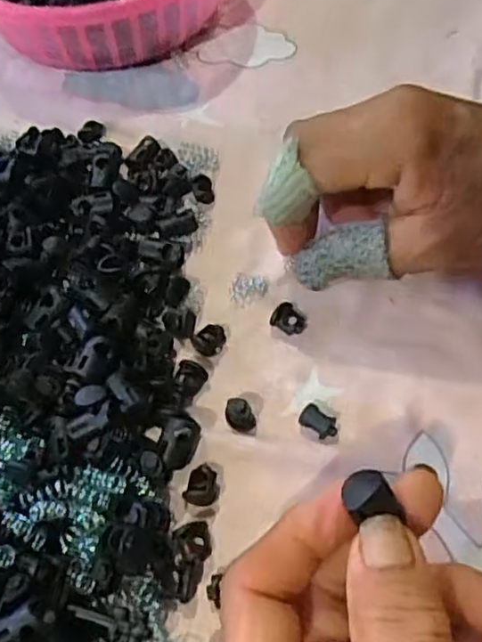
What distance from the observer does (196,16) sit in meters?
0.383

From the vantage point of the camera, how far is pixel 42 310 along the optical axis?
0.269 m

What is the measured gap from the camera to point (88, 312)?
0.878 ft

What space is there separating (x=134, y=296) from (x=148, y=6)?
0.560 ft

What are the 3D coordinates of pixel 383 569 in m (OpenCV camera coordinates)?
(0.036, 0.063, 0.162)

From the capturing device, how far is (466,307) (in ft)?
0.929

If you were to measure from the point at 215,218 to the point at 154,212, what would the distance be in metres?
0.031

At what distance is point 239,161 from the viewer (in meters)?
0.335

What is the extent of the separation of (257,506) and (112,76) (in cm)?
27.8

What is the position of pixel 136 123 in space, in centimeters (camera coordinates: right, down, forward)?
(-5.9, -11.2, 35.6)

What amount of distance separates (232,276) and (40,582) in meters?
0.153

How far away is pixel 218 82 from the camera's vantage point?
381 millimetres

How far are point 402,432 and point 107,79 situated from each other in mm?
275

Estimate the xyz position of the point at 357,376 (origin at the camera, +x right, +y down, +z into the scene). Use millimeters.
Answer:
(49, 23, 267)

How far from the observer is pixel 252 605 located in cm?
17.0

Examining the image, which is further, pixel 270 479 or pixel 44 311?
pixel 44 311

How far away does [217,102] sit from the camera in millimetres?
371

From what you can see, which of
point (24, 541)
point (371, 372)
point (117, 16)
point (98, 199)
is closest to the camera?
point (24, 541)

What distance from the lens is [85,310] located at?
10.56 inches

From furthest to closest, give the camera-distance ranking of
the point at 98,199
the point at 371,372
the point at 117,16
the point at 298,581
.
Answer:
the point at 117,16 → the point at 98,199 → the point at 371,372 → the point at 298,581

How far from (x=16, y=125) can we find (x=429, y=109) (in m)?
0.237

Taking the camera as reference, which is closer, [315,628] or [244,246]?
[315,628]

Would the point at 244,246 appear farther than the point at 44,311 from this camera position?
Yes
